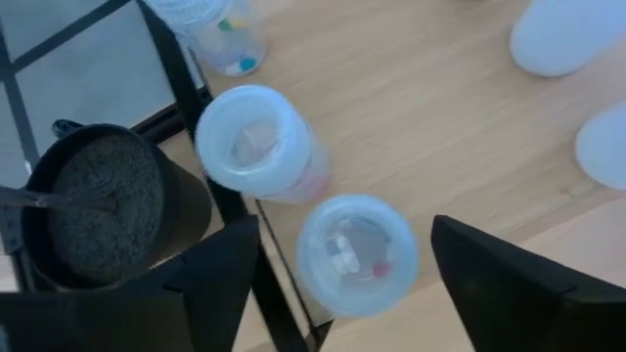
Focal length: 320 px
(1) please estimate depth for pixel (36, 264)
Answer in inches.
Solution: Roughly 8.9 inches.
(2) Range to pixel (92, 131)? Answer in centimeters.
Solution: Roughly 24.4 centimeters.
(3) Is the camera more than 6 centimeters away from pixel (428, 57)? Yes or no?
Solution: Yes.
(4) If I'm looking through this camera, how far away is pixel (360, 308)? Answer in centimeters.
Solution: Roughly 8.5 centimeters.
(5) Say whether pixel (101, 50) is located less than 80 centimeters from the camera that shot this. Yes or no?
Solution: No.
